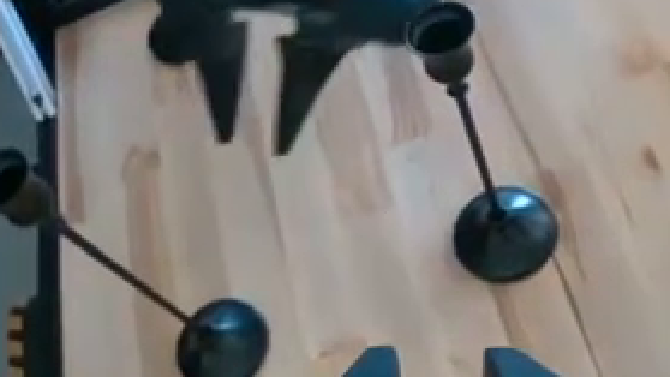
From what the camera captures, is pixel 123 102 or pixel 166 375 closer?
pixel 166 375

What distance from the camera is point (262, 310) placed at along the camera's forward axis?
1.807 feet

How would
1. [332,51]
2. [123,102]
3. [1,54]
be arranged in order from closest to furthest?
1. [332,51]
2. [123,102]
3. [1,54]

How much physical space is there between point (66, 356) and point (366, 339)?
23.8cm

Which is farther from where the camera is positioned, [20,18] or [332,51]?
[20,18]

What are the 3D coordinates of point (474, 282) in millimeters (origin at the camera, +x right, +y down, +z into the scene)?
(92, 62, 506)

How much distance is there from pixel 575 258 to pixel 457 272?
0.077 meters

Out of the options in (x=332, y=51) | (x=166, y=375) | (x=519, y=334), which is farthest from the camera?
(x=166, y=375)

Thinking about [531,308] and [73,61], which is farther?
[73,61]

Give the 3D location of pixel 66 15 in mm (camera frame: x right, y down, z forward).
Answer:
(-260, -167, 793)

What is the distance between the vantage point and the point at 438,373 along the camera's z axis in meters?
0.483

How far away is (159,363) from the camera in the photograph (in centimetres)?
55.8

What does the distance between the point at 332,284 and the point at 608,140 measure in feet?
0.701

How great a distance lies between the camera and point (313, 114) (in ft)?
2.060

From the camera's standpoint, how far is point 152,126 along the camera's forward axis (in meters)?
0.684

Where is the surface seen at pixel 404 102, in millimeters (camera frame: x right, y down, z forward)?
(55, -65, 603)

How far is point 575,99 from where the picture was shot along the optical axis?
0.551 m

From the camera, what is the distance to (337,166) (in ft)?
1.946

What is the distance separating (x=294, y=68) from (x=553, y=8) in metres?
0.266

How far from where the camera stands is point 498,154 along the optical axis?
1.805ft

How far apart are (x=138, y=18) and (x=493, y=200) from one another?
428 millimetres

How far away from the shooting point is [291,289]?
0.552m

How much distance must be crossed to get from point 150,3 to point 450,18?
0.482m
